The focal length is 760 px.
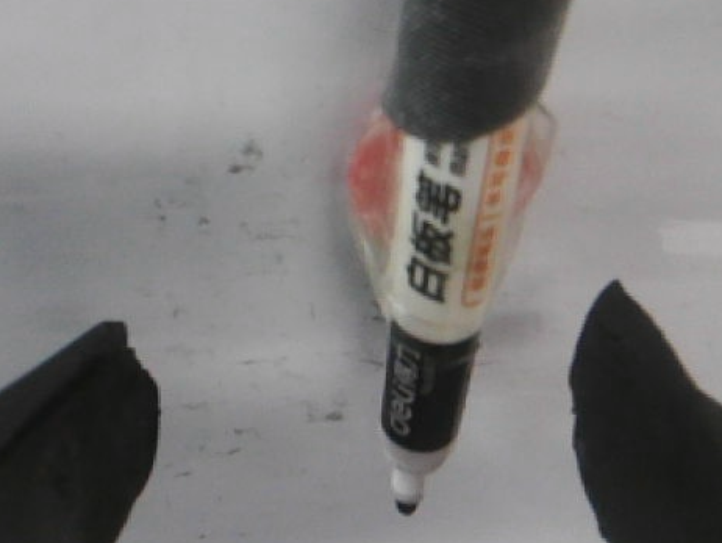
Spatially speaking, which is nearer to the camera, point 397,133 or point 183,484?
point 397,133

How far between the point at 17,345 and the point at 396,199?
0.331ft

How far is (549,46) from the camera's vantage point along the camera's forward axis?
0.091m

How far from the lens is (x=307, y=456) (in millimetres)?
188

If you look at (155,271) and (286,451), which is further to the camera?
(286,451)

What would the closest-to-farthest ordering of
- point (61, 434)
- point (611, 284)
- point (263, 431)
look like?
point (61, 434) → point (611, 284) → point (263, 431)

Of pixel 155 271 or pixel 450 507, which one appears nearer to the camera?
pixel 155 271

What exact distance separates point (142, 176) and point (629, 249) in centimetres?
9.1

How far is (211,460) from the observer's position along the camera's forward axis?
19.1 centimetres

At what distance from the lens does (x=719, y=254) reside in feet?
0.473

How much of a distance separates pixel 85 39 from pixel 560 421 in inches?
4.98

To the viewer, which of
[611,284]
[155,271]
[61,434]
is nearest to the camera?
[61,434]

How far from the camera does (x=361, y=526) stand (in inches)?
8.10

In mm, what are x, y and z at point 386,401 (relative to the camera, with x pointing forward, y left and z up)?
(135, -4, -22)

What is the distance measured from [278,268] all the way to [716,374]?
0.310 ft

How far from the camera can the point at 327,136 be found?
131 millimetres

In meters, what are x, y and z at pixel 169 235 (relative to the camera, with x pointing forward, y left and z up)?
(0.146, 0.036, 0.007)

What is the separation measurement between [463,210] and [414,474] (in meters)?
0.063

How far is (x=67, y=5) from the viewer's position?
117 millimetres

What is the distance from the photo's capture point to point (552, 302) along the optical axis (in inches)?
6.06

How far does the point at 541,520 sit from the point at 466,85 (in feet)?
0.466

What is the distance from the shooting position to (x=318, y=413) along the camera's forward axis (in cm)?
17.8

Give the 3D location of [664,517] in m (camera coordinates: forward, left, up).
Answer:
(0.091, -0.035, -0.028)
